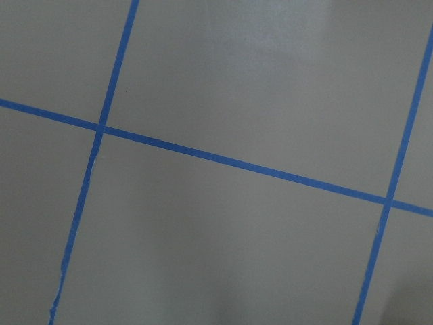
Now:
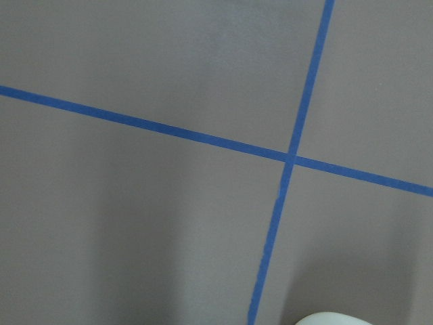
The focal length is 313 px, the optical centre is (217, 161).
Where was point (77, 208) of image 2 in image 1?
[214, 239]
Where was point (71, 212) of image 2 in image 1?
[209, 241]
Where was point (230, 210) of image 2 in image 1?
[338, 243]
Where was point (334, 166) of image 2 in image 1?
[424, 208]
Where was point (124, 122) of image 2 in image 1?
[254, 170]
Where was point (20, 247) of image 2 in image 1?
[168, 269]
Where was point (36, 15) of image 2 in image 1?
[185, 83]
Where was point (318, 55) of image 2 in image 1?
[412, 117]
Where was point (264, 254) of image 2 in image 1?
[365, 279]
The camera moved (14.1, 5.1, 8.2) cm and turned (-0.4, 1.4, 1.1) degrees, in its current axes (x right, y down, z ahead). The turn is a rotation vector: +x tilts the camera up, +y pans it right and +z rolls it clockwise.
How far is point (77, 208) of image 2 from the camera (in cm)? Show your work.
Same point in image 1: (214, 239)
Lens distortion: small
With the camera's turn undone = (214, 239) rotated by (0.4, -1.4, -1.1) degrees = (208, 237)
Parallax in x = 208 - 77 = 131 px
Pixels from centre = 208 - 217 = -9 px
Depth = (focal length * move right - pixels from centre * move ahead) / parallax = (313 * 14.1 - (-9) * 8.2) / 131 = (4413.3 - (-73.8)) / 131 = 4487.1 / 131 = 34.3 cm
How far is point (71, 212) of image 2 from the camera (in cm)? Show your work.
Same point in image 1: (209, 241)
Lens distortion: small
With the camera's turn undone = (209, 241) rotated by (0.4, -1.4, -1.1) degrees = (203, 239)
Parallax in x = 203 - 71 = 132 px
Pixels from centre = 203 - 217 = -14 px
Depth = (focal length * move right - pixels from centre * move ahead) / parallax = (313 * 14.1 - (-14) * 8.2) / 132 = (4413.3 - (-114.8)) / 132 = 4528.1 / 132 = 34.3 cm
